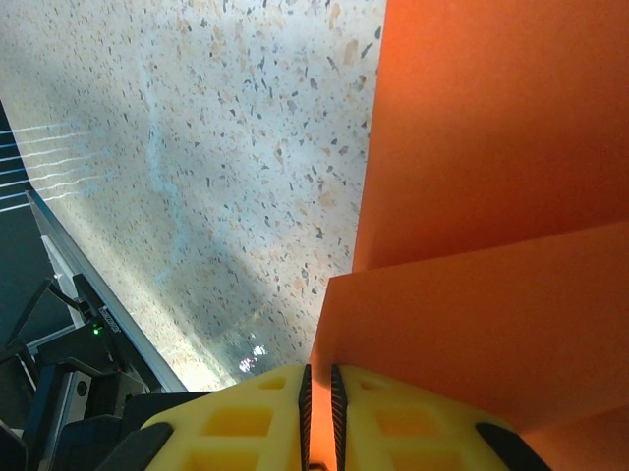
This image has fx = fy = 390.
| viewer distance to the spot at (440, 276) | 7.0 centimetres. |
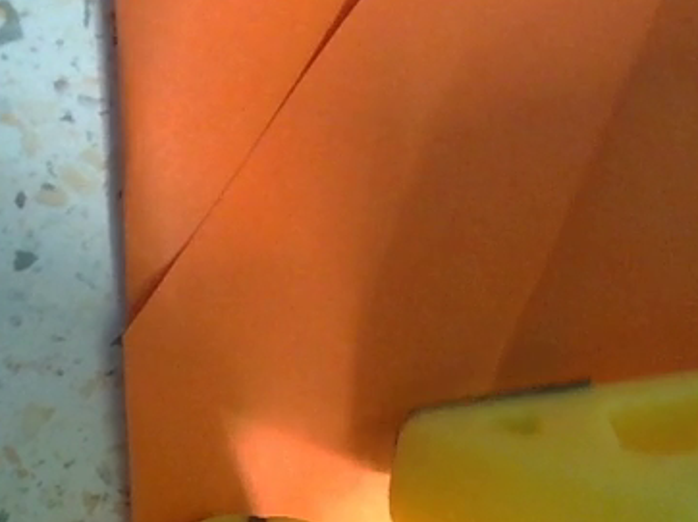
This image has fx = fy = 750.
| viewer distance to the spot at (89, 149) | 7.0 centimetres. |
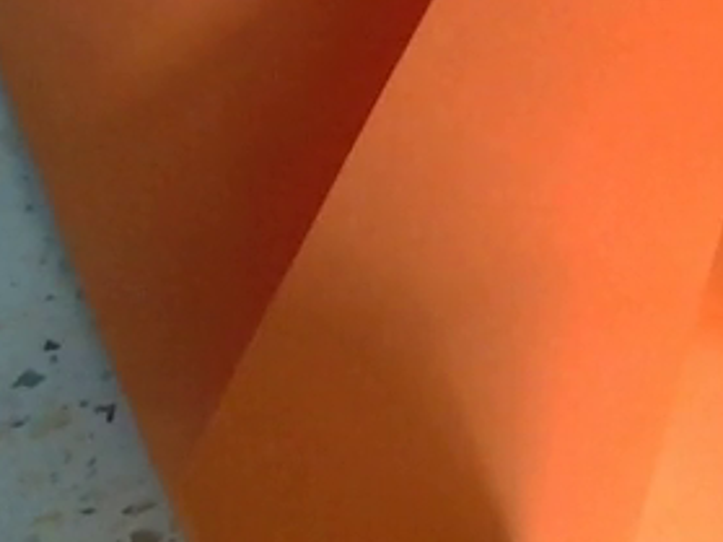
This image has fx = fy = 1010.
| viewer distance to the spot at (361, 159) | 7.4 centimetres. |
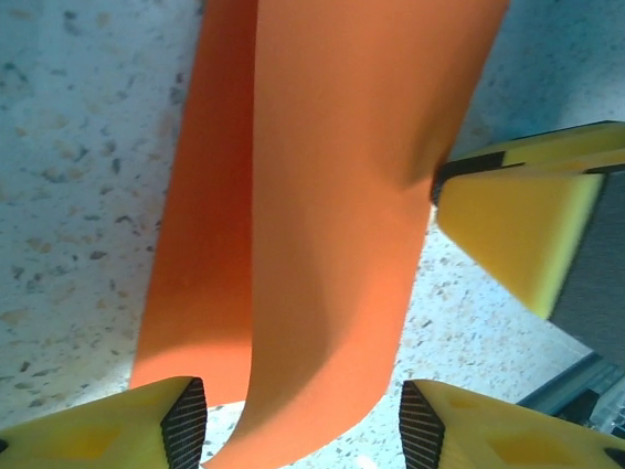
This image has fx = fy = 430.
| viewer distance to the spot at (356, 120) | 11.3 centimetres. |
